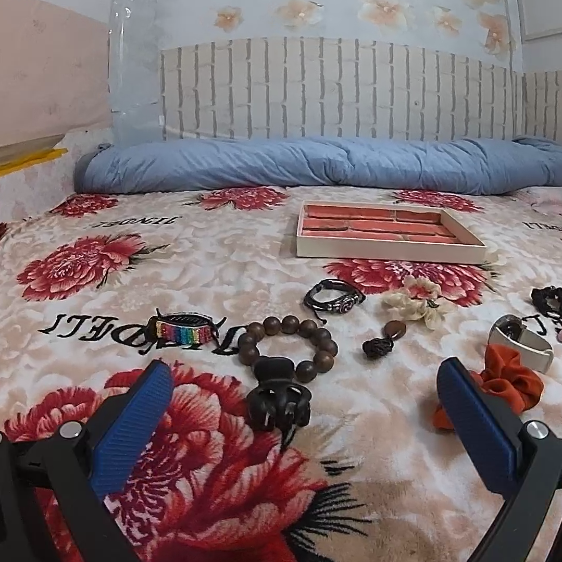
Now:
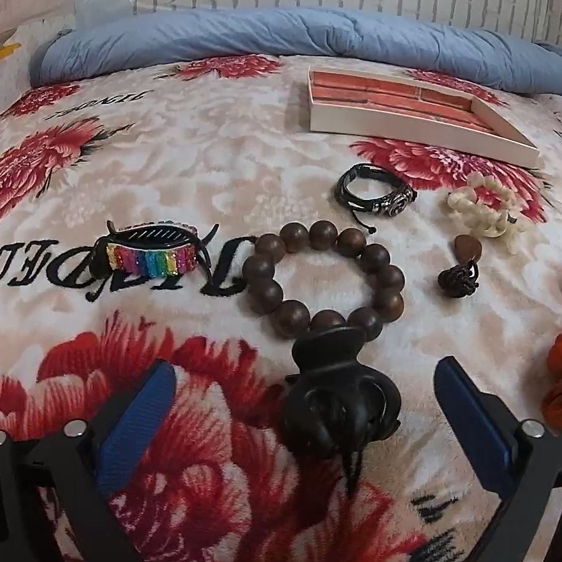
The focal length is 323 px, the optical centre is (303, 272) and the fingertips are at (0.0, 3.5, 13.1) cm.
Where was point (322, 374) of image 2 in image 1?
[268, 382]
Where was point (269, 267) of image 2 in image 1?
[253, 340]
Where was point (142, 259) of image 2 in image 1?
[178, 331]
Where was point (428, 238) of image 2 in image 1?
[366, 325]
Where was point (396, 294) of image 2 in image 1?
[329, 355]
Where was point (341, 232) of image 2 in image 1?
[301, 322]
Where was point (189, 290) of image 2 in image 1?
[205, 351]
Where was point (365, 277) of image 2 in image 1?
[313, 348]
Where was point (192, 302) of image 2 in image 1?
[206, 356]
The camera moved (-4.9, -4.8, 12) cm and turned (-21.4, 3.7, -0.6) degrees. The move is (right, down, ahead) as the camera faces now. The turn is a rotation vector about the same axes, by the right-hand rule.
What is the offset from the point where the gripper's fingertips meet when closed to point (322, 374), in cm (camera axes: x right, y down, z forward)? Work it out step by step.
In image 1: (268, 382)
Lens distortion: small
Without the rotation = (268, 382) rotated by (21.4, -3.7, 0.6) degrees = (248, 257)
Disparity in y = 257 - 374 = -117 px
Pixels from centre = 257 - 272 = -15 px
Depth = (focal length * move down - pixels from centre * move ahead) / disparity = (323 * (-4.8) - (-15) * 12) / (-117) = (-1550.4 - (-180)) / (-117) = -1370.4 / (-117) = 11.7 cm
Right of the camera = (x - centre x) * depth / focal length = (322 - 303) * 11.7 / 323 = 0.7 cm
Down from the camera = (y - centre y) * depth / focal length = (374 - 272) * 11.7 / 323 = 3.7 cm
Offset = (right, down, depth) - fingertips = (0.7, 3.7, 11.7) - (0.0, 3.5, 13.1) = (0.7, 0.2, -1.4) cm
Is that point where the fingertips would close? yes
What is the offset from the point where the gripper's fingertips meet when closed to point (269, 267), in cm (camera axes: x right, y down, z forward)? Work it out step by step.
In image 1: (253, 340)
Lens distortion: small
Without the rotation = (253, 340) rotated by (21.4, -3.7, 0.6) degrees = (232, 217)
Disparity in y = 217 - 267 = -50 px
Pixels from centre = 217 - 272 = -55 px
Depth = (focal length * move down - pixels from centre * move ahead) / disparity = (323 * (-4.8) - (-55) * 12) / (-50) = (-1550.4 - (-660)) / (-50) = -890.4 / (-50) = 17.8 cm
Right of the camera = (x - centre x) * depth / focal length = (269 - 303) * 17.8 / 323 = -1.9 cm
Down from the camera = (y - centre y) * depth / focal length = (267 - 272) * 17.8 / 323 = -0.3 cm
Offset = (right, down, depth) - fingertips = (-1.9, -0.3, 17.8) - (0.0, 3.5, 13.1) = (-1.9, -3.8, 4.7) cm
Is that point where the fingertips would close? no
